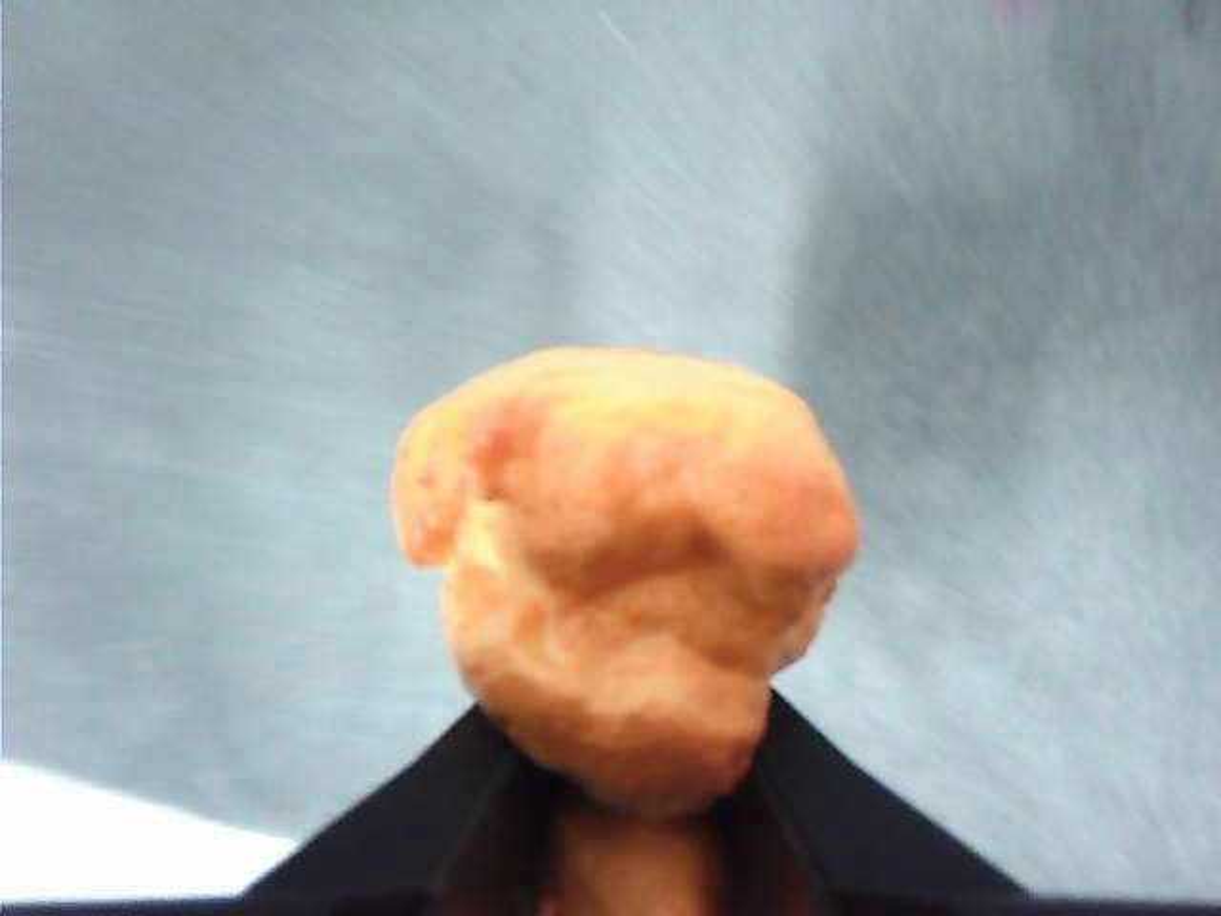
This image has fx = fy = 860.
Set the gripper width for the bread at 638,516: how wide is it?
A: 7.2cm B: 4.5cm

B

Compute the depth of the bread at 638,516 in camera coordinates.
A: 7.6cm B: 2.0cm C: 3.9cm

A

